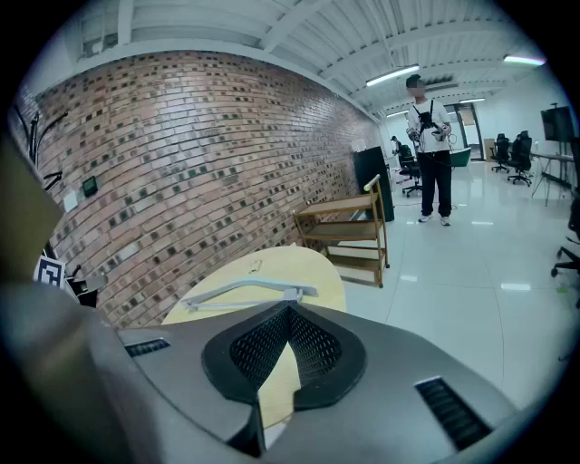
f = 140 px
Is the point at (265, 121) or the point at (285, 250) the nearer one?
[A] the point at (285, 250) [B] the point at (265, 121)

A

Report the depth value at the point at (178, 206).
[A] 67.0 centimeters [B] 36.8 centimeters

A

How much farther from the viewer is the point at (309, 113) than the point at (248, 163)?
[A] 79.2 centimeters [B] 29.7 centimeters [C] 48.5 centimeters

C

How far is the point at (347, 159) from where the picture was taken?
[A] 211.8 centimeters [B] 114.0 centimeters

A

